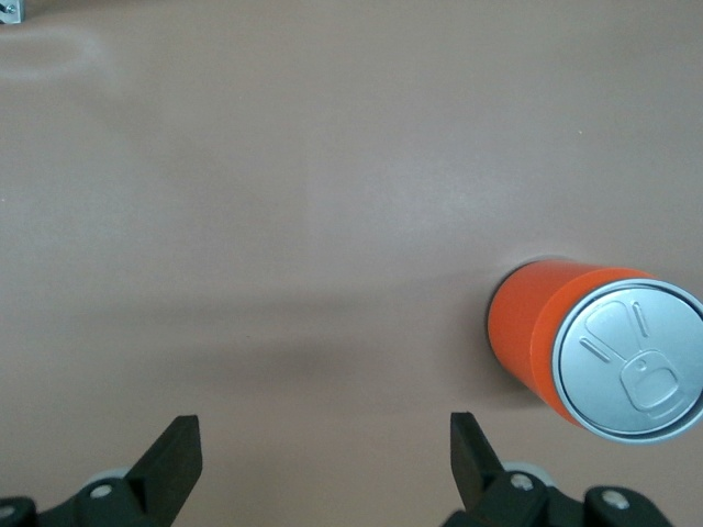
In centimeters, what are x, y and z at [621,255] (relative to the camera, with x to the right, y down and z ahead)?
(38.0, -1.4, 60.1)

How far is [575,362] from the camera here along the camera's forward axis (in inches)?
16.38

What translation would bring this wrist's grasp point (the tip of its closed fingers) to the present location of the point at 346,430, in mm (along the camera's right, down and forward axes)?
(-1, 189, 471)

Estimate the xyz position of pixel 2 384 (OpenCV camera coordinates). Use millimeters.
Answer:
(-541, 184, 648)

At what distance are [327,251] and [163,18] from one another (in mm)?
408

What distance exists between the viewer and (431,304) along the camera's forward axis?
0.616 meters

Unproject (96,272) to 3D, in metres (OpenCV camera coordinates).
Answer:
(-0.386, 0.011, 0.631)

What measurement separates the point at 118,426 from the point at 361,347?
39.5cm

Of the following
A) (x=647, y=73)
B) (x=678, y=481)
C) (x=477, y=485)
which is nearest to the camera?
(x=477, y=485)

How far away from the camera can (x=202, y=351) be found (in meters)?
0.634

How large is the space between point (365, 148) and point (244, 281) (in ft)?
0.853

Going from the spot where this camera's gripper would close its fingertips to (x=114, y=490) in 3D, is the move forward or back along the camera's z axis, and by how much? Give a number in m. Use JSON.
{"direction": "back", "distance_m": 0.058}

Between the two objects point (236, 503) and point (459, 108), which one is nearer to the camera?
point (459, 108)

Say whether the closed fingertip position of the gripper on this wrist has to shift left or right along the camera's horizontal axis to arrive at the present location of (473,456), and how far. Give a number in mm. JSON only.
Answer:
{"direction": "right", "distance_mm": 45}

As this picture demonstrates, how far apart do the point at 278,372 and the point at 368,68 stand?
0.458 metres

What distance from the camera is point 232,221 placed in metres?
0.619

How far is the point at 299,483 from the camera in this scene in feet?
2.112

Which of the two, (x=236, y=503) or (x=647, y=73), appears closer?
(x=647, y=73)

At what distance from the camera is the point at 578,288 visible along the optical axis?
432 mm

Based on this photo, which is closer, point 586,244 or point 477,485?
point 477,485

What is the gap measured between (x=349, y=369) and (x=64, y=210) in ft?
1.592

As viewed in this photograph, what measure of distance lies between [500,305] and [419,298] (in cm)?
11.3

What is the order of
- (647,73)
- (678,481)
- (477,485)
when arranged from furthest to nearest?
(678,481)
(647,73)
(477,485)

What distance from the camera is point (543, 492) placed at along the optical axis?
9.9 centimetres

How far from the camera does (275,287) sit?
62.3 centimetres

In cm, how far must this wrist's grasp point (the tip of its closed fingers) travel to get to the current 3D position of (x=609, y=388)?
36.8

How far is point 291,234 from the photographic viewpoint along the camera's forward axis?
61.7 centimetres
